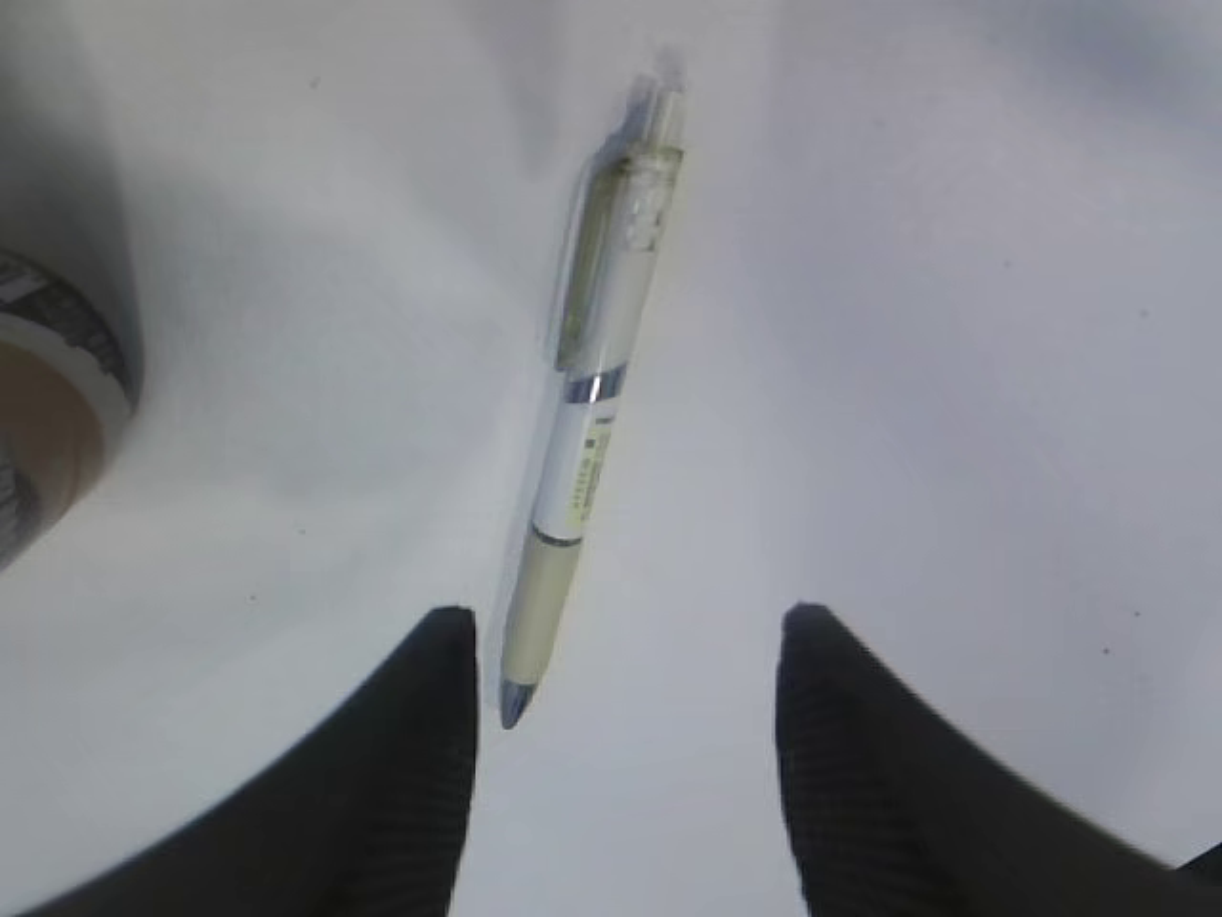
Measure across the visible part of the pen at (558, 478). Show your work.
True size ≈ 14.3 cm
Edges: (500, 713), (655, 91)
Size in pixels = √((655 - 500)² + (713 - 91)²) = 641 px
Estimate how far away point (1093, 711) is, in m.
0.23
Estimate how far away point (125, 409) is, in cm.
19.0
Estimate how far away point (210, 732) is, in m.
0.23
